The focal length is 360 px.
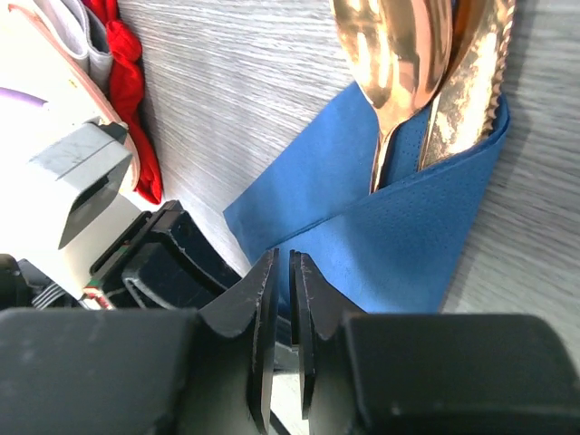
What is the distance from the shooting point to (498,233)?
0.105 m

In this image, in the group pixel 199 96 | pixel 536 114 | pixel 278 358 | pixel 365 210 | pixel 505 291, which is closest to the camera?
pixel 536 114

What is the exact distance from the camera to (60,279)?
16.5cm

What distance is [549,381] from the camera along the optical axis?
0.030 meters

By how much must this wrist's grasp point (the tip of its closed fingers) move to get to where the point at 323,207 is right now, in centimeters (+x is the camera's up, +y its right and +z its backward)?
(2.3, 1.8, -1.7)

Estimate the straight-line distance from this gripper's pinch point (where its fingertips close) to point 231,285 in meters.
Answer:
0.065

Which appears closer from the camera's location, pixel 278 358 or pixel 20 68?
pixel 278 358

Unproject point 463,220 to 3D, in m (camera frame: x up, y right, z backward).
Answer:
(-0.001, 0.053, -0.109)

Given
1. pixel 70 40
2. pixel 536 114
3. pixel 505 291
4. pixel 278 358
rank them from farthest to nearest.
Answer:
pixel 70 40
pixel 278 358
pixel 505 291
pixel 536 114

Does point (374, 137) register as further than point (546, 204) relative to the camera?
Yes

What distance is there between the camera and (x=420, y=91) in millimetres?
100

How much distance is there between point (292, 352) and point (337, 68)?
146 millimetres

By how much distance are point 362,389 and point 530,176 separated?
0.285ft

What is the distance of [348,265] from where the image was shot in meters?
0.165

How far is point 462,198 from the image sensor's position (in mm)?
106

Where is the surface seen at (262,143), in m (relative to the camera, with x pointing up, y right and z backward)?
(0.039, -0.015, -0.189)

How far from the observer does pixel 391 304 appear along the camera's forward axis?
0.498ft

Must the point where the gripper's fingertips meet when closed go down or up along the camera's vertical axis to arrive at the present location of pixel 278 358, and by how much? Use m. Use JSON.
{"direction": "down", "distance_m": 0.063}

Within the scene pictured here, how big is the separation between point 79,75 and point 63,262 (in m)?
0.170

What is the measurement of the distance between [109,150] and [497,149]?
14.4cm

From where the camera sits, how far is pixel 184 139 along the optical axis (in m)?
0.273

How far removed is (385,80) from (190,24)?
0.143 m

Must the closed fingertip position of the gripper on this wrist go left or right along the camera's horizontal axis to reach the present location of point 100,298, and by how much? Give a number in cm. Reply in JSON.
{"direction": "left", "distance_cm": 8.3}

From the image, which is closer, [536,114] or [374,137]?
[536,114]

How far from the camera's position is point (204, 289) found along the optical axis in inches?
7.46

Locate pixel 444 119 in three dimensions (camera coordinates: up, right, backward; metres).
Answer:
(0.028, 0.044, -0.101)
